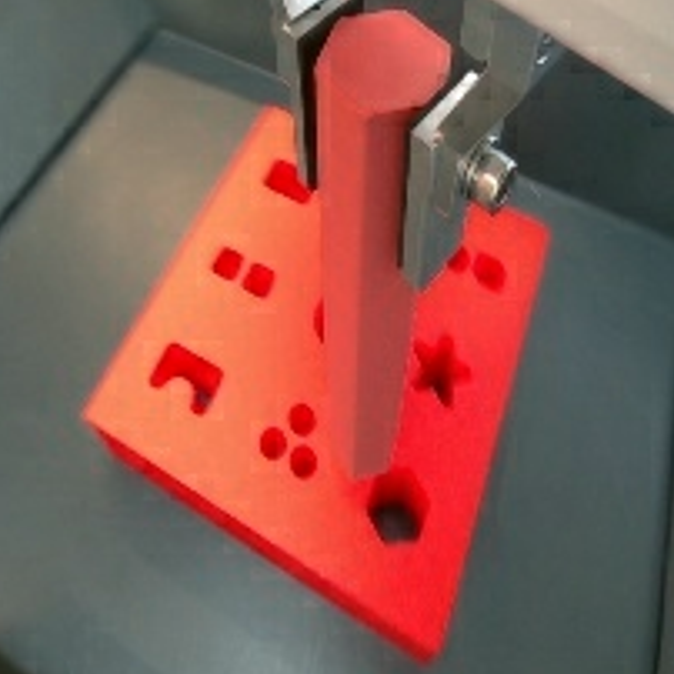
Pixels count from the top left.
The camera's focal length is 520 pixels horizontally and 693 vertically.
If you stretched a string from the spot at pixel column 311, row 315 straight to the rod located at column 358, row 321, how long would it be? 7.4 in.
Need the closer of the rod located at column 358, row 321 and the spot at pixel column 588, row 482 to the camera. The rod located at column 358, row 321.
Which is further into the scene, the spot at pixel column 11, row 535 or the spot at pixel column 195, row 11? The spot at pixel column 195, row 11.
